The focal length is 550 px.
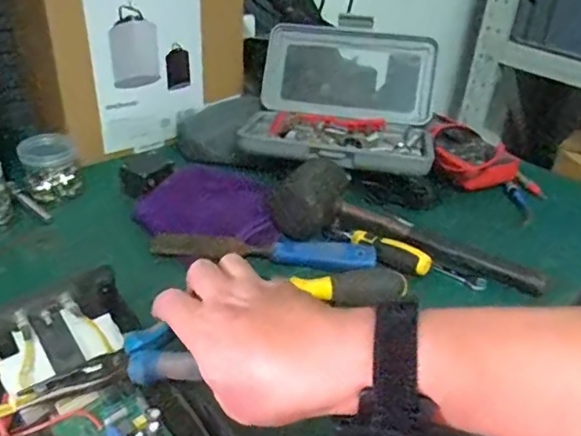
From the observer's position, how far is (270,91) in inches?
31.32

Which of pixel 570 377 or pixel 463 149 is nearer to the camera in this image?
pixel 570 377

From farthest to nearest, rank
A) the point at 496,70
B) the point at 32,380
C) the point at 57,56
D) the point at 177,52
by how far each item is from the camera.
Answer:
the point at 496,70, the point at 177,52, the point at 57,56, the point at 32,380

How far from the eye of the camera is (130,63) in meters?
0.69

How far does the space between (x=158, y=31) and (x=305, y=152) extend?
0.807ft

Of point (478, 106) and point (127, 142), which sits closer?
point (127, 142)

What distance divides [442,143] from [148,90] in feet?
1.33

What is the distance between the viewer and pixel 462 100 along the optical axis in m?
1.80

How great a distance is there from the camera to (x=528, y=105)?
1.84 m

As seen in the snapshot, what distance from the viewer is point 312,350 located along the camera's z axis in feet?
0.89

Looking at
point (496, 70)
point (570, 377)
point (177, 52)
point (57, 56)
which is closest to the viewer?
point (570, 377)

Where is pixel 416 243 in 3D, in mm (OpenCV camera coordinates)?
(136, 27, 588)

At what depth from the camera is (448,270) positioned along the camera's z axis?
0.58 m

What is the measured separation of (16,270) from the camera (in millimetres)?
557

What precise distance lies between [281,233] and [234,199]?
0.243 feet

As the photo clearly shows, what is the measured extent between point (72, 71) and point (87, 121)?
0.218 ft

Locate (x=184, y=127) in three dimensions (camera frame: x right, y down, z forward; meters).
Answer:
(-0.145, -0.124, 0.747)

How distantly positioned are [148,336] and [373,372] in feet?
0.50

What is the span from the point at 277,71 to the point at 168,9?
182 mm

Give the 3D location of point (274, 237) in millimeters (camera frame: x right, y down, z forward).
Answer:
(-18, 21, 602)

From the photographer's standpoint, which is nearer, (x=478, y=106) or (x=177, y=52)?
(x=177, y=52)

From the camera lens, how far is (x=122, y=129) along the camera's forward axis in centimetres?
72.4

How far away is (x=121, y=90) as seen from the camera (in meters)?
0.70
